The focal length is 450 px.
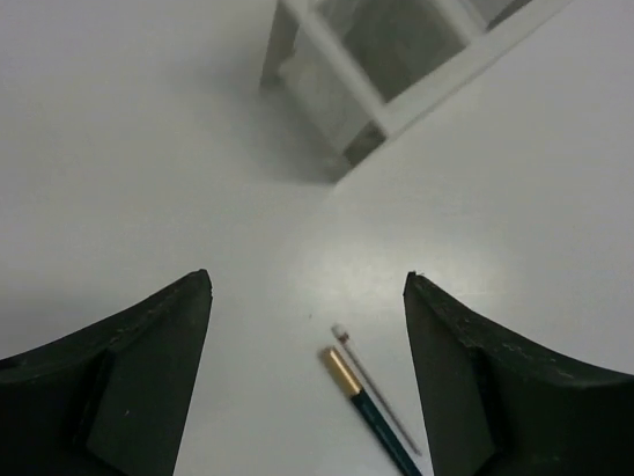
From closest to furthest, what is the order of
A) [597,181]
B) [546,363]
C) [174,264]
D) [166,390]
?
[546,363] < [166,390] < [174,264] < [597,181]

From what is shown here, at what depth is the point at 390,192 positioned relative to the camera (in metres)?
0.401

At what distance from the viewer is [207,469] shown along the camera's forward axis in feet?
1.127

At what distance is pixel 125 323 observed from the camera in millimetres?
100

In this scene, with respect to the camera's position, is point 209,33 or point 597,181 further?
point 597,181

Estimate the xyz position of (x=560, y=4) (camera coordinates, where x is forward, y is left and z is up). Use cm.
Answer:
(30.7, -17.1, 16.4)

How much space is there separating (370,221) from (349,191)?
0.104 feet

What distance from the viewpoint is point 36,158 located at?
1.138 ft

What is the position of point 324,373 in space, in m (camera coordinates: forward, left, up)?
(0.370, -0.006, -0.109)

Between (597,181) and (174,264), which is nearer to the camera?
(174,264)

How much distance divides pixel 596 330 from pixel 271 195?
1.089 ft

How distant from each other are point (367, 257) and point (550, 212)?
192 mm

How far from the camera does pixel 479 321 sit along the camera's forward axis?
0.099 metres

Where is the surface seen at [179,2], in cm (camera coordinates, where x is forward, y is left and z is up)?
(38.4, 11.8, 20.2)

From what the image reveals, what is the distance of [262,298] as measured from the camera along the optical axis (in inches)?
14.46

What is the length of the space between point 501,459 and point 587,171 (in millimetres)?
459

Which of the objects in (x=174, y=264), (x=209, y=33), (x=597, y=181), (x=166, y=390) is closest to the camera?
(x=166, y=390)

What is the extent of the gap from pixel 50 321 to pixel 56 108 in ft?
0.537

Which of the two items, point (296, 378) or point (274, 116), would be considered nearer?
point (296, 378)

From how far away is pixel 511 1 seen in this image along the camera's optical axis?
1.119 ft

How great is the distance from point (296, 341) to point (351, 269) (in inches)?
2.92

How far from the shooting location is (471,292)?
404 millimetres

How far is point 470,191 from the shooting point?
0.417 meters
